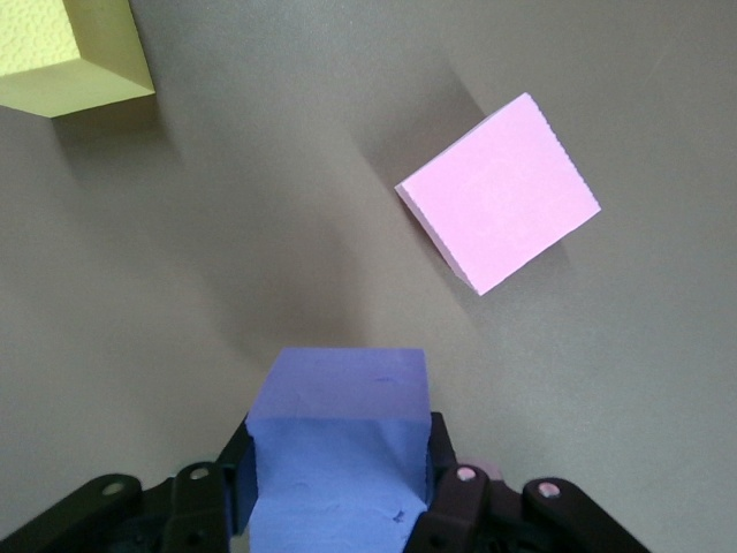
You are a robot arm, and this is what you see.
Range to the pink block located at (498, 210) (meters)?
Answer: 0.188
I need to know which is nearer the camera, the purple block located at (337, 445) or the yellow block located at (75, 52).
Answer: purple block
Distance of point (27, 334) from the lens (meters)?
Answer: 0.260
Looking at this photo, what's the depth of point (179, 160) (meters)?
Answer: 0.243
I need to know: is point (347, 350) over 0.09 meters from the camera?
Answer: yep
Does point (559, 516) lie farther from the camera than point (380, 24)?
Answer: nope
What's the length of the vector from the pink block located at (498, 210) to the yellow block located at (75, 52) (meters)?
Answer: 0.182
Point (226, 369) — depth (meters)?
Answer: 0.263
